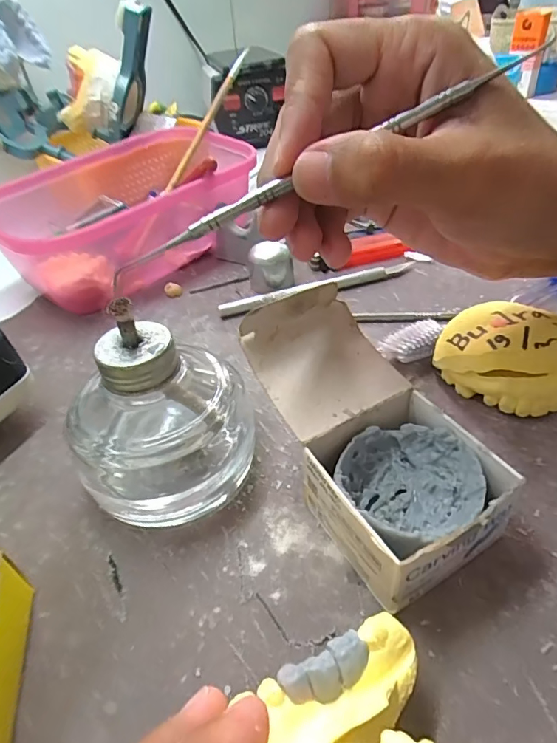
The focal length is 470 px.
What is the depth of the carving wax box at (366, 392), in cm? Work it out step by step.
Opposite edges: (271, 301), (467, 563)
Real size parallel to the image plane ≈ 12.3 cm
Apparent size = sqrt((467 - 271)^2 + (563 - 301)^2) = 327 px
Distance = focal length * real size / apparent size = 470 * 12.3 / 327 = 17.7 cm
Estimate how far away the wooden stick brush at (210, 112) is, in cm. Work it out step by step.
Opposite edges: (247, 48), (168, 192)
Real size parallel to the image plane ≈ 14.0 cm
Apparent size = sqrt((247 - 168)^2 + (192 - 48)^2) = 164 px
Distance = focal length * real size / apparent size = 470 * 14.0 / 164 = 40.1 cm
